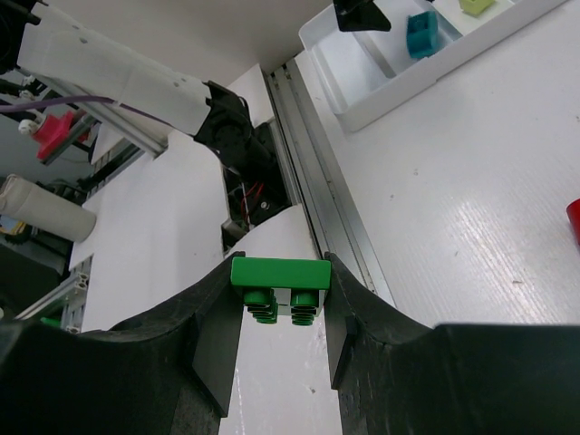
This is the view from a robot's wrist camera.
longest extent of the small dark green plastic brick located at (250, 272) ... 3.2 centimeters
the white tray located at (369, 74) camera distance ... 54.0 centimeters
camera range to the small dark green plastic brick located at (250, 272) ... 11.4 centimeters
